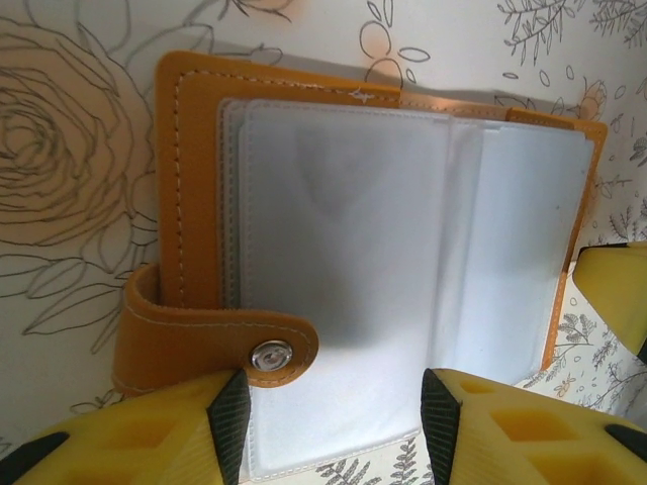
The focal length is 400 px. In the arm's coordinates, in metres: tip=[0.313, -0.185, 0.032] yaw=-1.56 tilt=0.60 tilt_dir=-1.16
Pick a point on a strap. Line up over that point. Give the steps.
Strap: at (169, 346)
Going straight down, the gripper lands at: (315, 370)
Gap right in the picture: about -0.035 m
Gap up in the picture: about 0.018 m
Picture right, in the arm's axes = (cos(yaw), sin(yaw)) = (cos(-1.56), sin(-1.56)) = (0.011, -1.000)
Picture up, in the arm's axes = (-sin(yaw), cos(yaw)) = (1.000, 0.011)
Move = gap right * picture right + gap up * picture up = -0.035 * (0.011, -1.000) + 0.018 * (1.000, 0.011) = (0.018, 0.035) m
Goal = tip + move = (0.313, -0.185) + (0.018, 0.035) = (0.331, -0.150) m
Distance to move = sqrt(0.018^2 + 0.035^2) = 0.039 m
Lined up before moving (within 0.02 m)? 0.039 >= 0.02, so no
